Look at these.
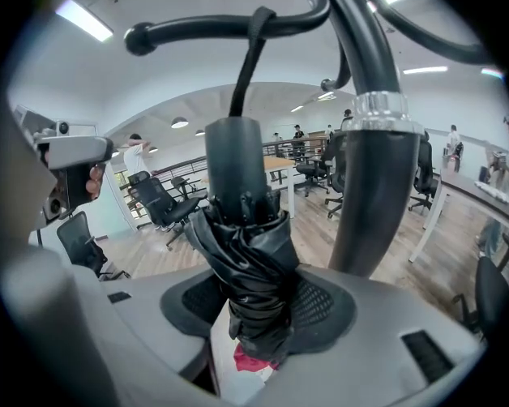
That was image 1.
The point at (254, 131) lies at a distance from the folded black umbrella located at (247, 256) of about 0.084 meters.
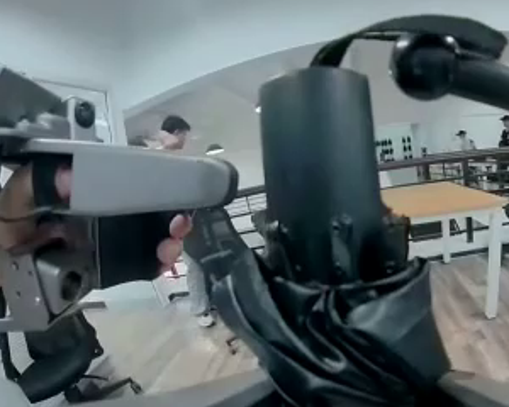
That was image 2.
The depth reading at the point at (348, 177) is 0.073 meters.
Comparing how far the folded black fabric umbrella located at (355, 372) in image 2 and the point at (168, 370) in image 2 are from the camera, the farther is the point at (168, 370) in image 2.
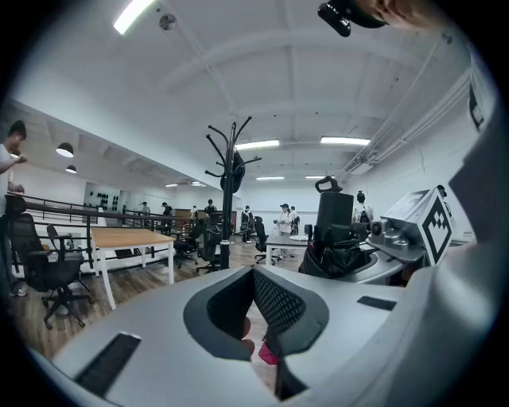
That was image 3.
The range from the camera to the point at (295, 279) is 0.074 meters.
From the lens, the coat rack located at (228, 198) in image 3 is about 0.677 meters away.
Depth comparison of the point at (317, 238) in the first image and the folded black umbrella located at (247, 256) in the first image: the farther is the point at (317, 238) in the first image.
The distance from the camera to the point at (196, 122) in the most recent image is 2.680 meters.
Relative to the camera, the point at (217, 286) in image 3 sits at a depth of 0.068 meters.
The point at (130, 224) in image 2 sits 0.166 meters from the camera.
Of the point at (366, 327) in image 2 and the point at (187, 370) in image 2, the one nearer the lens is the point at (366, 327) in image 2.
